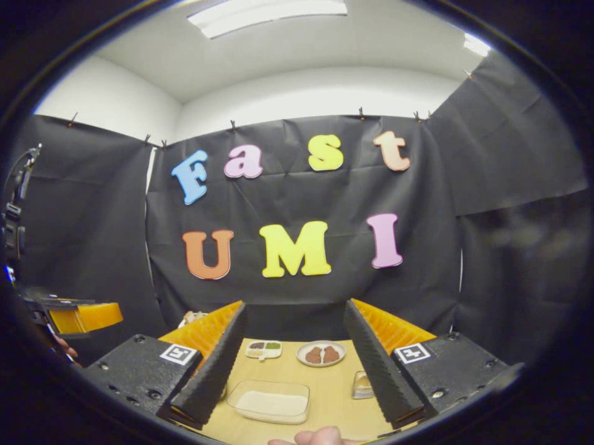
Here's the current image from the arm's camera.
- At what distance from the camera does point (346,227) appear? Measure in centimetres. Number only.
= 103.3
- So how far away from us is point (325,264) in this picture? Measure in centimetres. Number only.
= 100.7
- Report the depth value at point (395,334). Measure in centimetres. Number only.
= 8.8
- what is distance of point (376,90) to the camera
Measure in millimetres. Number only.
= 1301
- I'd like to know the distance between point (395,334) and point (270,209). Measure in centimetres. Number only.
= 100.8
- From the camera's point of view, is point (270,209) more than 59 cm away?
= Yes.
